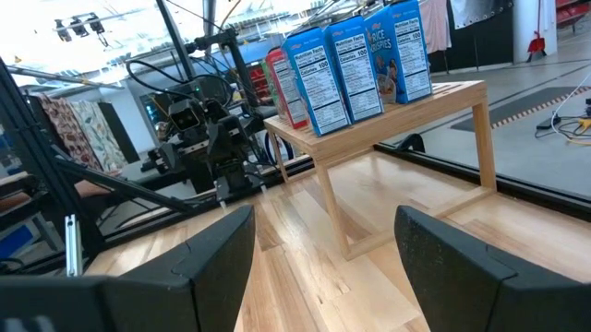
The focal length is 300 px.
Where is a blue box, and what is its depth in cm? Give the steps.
Location: (305, 46)
Edges: (299, 32), (335, 130)
Size in pixels = √((335 - 299)² + (130 - 32)²) = 104 px
True size ≈ 12.3 cm
Distance = focal length · true size / size in pixels = 300 · 12.3 / 104 = 35.5 cm
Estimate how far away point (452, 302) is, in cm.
7.2
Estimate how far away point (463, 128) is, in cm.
334.0
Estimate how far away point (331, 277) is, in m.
0.38
